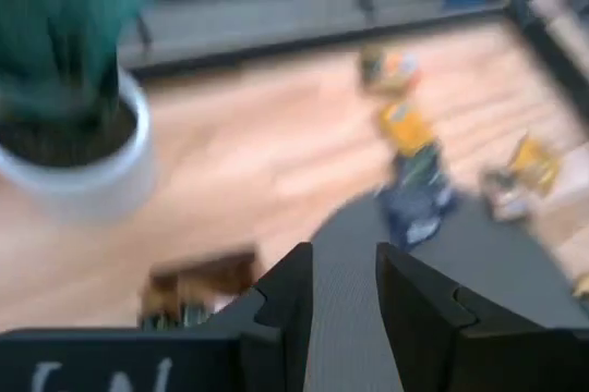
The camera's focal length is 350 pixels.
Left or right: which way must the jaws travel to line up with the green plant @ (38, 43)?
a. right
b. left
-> b
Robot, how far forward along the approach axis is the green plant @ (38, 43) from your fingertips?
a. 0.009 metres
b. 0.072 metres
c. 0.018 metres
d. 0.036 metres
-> b
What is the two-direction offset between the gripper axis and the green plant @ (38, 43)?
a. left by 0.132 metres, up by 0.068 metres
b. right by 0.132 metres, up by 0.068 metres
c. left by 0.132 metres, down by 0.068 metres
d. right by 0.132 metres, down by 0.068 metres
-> a
